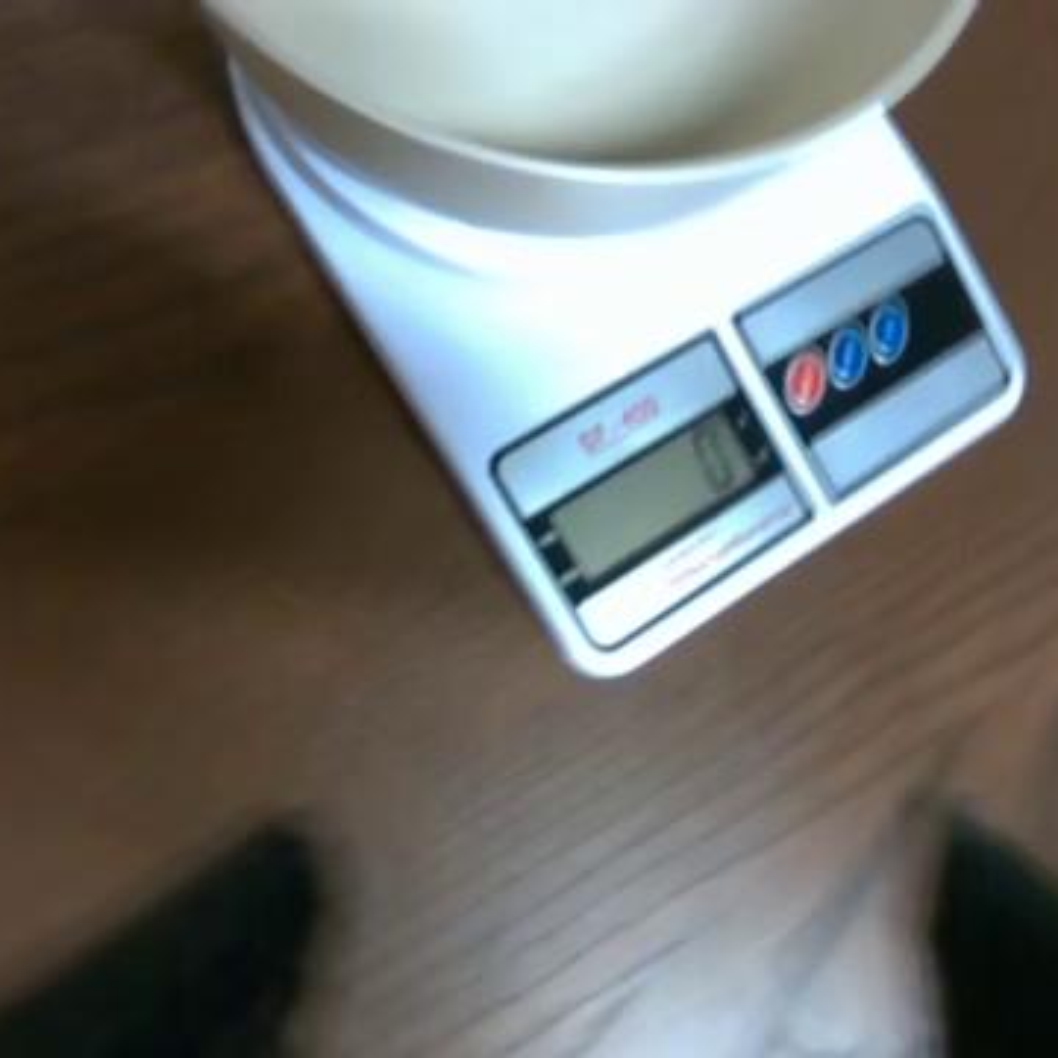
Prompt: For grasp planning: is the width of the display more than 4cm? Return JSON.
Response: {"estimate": false}

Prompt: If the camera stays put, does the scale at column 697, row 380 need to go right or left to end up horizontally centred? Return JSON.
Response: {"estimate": "left"}

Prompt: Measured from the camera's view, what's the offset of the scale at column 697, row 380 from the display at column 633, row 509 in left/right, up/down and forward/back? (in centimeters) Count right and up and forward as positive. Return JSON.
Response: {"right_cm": 1.6, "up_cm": 3.2, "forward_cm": 0.6}

